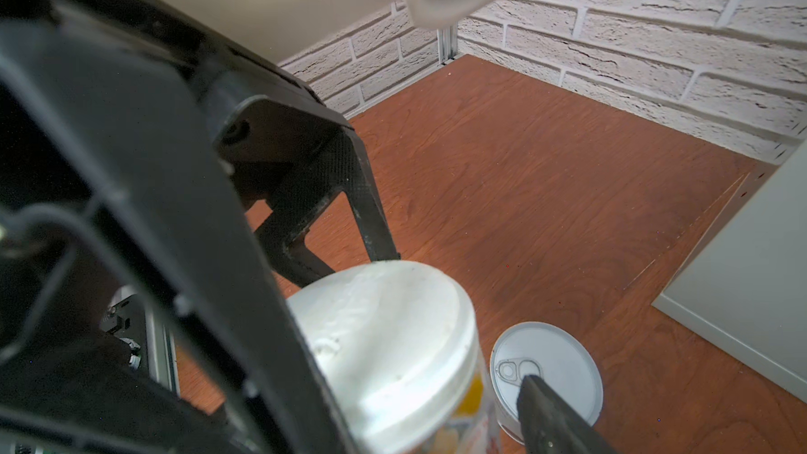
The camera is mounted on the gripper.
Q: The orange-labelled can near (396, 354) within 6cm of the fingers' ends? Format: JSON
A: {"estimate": true}
